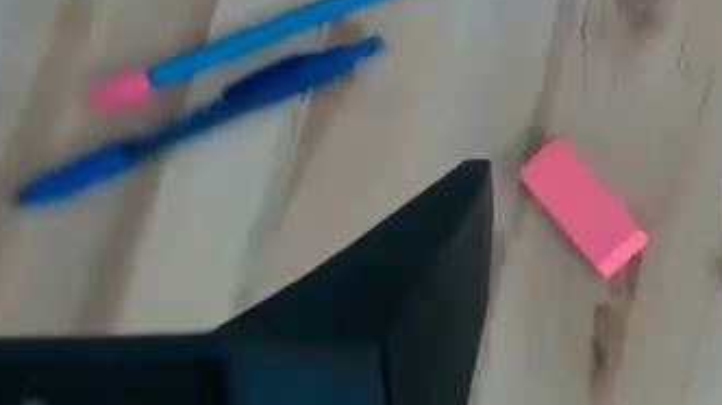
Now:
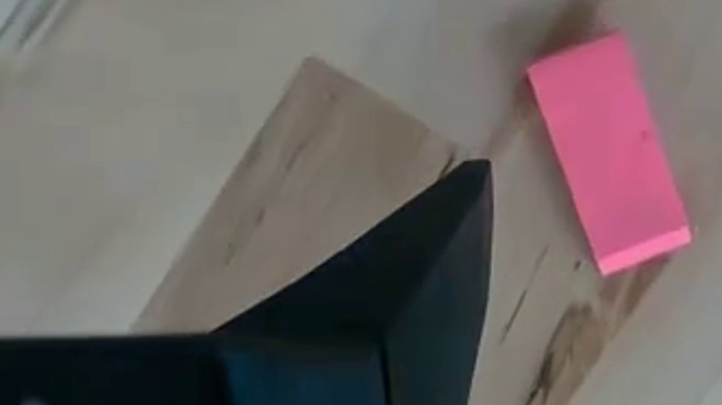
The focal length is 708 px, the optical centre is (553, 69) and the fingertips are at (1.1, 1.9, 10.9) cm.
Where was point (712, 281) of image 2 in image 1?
[678, 266]
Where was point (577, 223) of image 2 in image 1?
[580, 253]
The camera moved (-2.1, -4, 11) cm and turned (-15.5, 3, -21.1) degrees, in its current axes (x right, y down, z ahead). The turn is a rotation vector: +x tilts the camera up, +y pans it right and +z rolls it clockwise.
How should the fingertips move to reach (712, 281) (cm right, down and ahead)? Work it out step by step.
In image 1: (678, 266)
Lens distortion: small
With the camera's turn undone = (678, 266) rotated by (15.5, -3, 21.1) degrees = (595, 96)
Disparity in y = 96 - 281 = -185 px
Pixels from centre = 96 - 69 = 27 px
Depth = (focal length * move down - pixels from centre * move ahead) / disparity = (708 * (-4) - 27 * 11) / (-185) = (-2832 - 297) / (-185) = -3129 / (-185) = 16.9 cm
Right of the camera = (x - centre x) * depth / focal length = (712 - 553) * 16.9 / 708 = 3.8 cm
Down from the camera = (y - centre y) * depth / focal length = (281 - 69) * 16.9 / 708 = 5.1 cm
From the fingertips = (right, down, depth) - fingertips = (3.8, 5.1, 16.9) - (1.1, 1.9, 10.9) = (2.7, 3.2, 6.0) cm
Between the fingers? no
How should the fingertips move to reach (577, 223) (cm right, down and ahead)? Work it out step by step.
In image 1: (580, 253)
Lens distortion: small
With the camera's turn undone = (580, 253) rotated by (15.5, -3, 21.1) degrees = (512, 53)
Disparity in y = 53 - 223 = -170 px
Pixels from centre = 53 - 69 = -16 px
Depth = (focal length * move down - pixels from centre * move ahead) / disparity = (708 * (-4) - (-16) * 11) / (-170) = (-2832 - (-176)) / (-170) = -2656 / (-170) = 15.6 cm
Right of the camera = (x - centre x) * depth / focal length = (577 - 553) * 15.6 / 708 = 0.5 cm
Down from the camera = (y - centre y) * depth / focal length = (223 - 69) * 15.6 / 708 = 3.4 cm
From the fingertips = (right, down, depth) - fingertips = (0.5, 3.4, 15.6) - (1.1, 1.9, 10.9) = (-0.6, 1.5, 4.7) cm
Between the fingers? no
